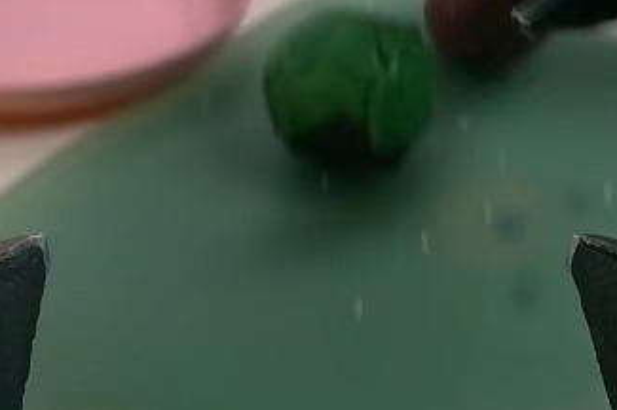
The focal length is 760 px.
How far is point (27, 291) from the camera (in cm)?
9.2
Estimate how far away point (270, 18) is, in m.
0.376
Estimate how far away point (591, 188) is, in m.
0.276
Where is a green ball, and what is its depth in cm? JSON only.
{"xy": [350, 84], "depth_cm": 24.5}
